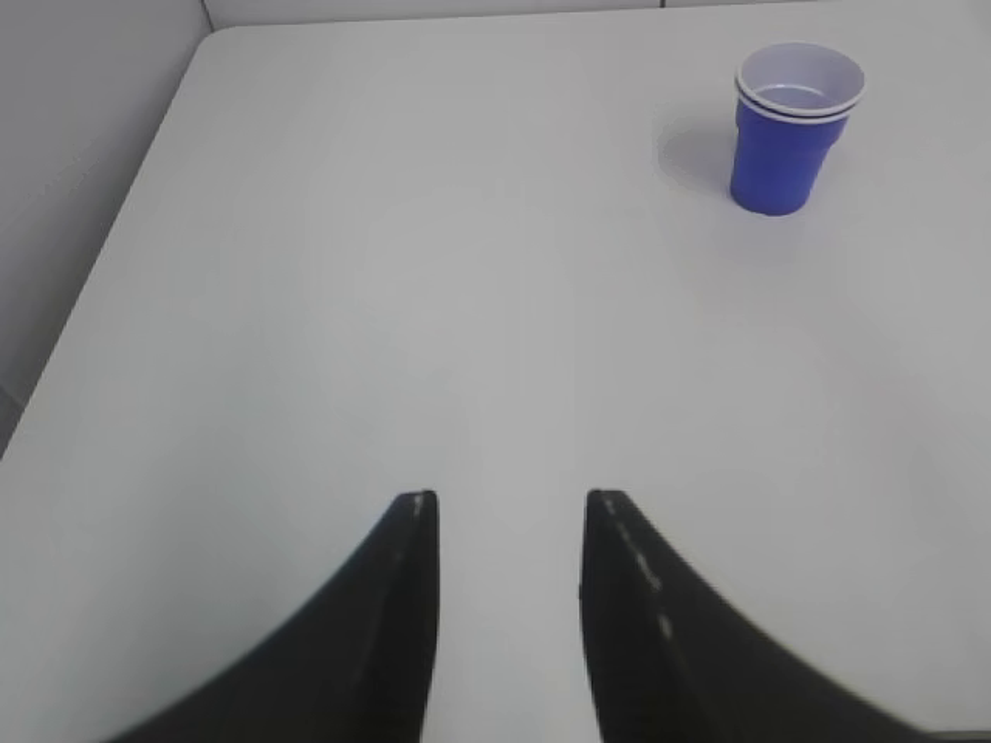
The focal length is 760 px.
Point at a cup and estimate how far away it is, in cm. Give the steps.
Location: (799, 92)
Edges: (739, 102), (829, 150)
Apparent size = √((829 - 739)² + (150 - 102)²) = 102 px
Actual size ≈ 6.1 cm
Depth = focal length · actual size / apparent size = 760 · 6.1 / 102 = 45.5 cm
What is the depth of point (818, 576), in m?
0.349
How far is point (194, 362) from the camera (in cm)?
44.6
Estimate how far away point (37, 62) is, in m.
0.490
